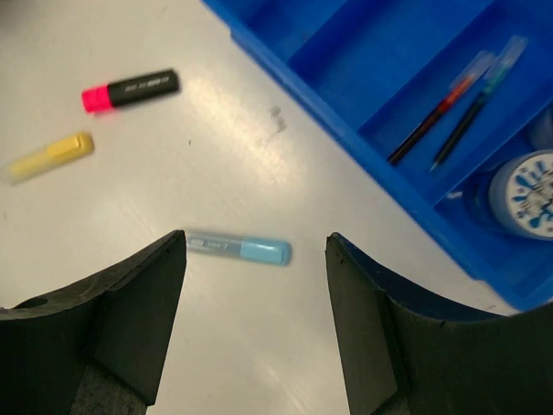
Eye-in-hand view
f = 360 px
[request] Does the patterned roll at (526, 191) lie left or right of the jaws?
[A] right [B] left
[reply] A
[request] Work out how far left or right the light blue highlighter at (239, 248) is from the claw.
[A] left 1 inch [B] right 1 inch
[reply] A
[request] Would the gripper still be short of the patterned roll at (526, 191) after advancing 1.9 inches in the direction it points?
[A] No [B] Yes
[reply] B
[request] Along the tool's pointing axis, how far past the tip is the light blue highlighter at (239, 248)?
[A] 14 inches [B] 8 inches [C] 4 inches
[reply] C
